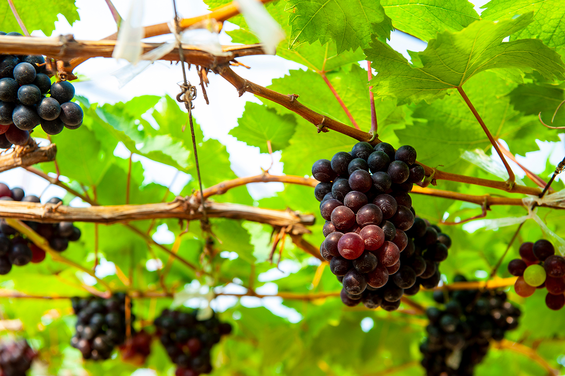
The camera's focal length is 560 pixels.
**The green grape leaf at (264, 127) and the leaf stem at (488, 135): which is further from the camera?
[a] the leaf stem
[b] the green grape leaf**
[b] the green grape leaf

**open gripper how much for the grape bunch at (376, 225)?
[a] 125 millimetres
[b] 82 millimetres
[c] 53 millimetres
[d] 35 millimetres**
[b] 82 millimetres

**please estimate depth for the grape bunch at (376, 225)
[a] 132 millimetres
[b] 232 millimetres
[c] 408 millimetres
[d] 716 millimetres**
[c] 408 millimetres

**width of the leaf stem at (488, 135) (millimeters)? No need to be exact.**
3 millimetres

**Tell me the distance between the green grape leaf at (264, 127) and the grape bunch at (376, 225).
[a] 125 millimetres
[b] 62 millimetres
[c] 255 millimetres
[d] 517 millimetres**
[c] 255 millimetres

